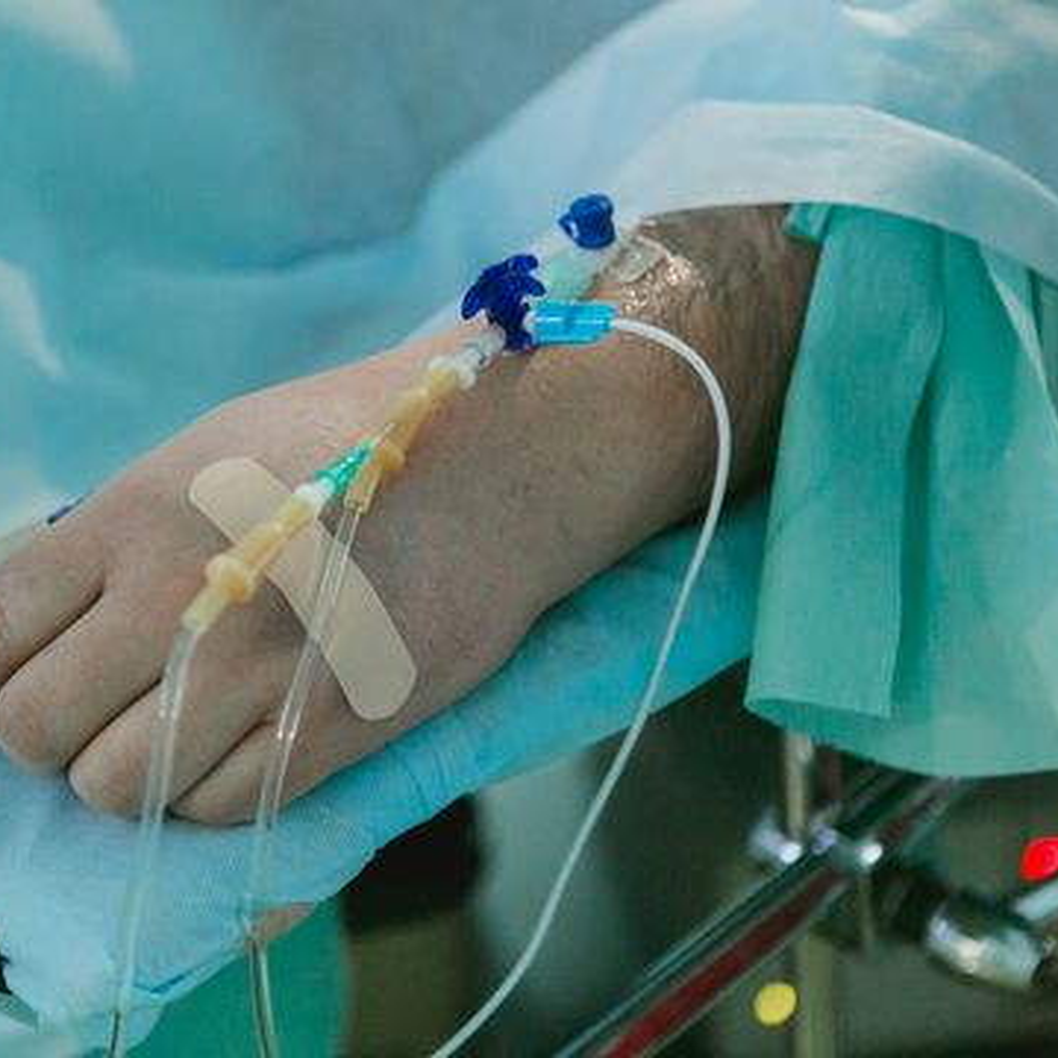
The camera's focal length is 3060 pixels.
the beige medical tape depth estimate (metres) ... 0.64
the beige medical tape span (metres) ... 0.07
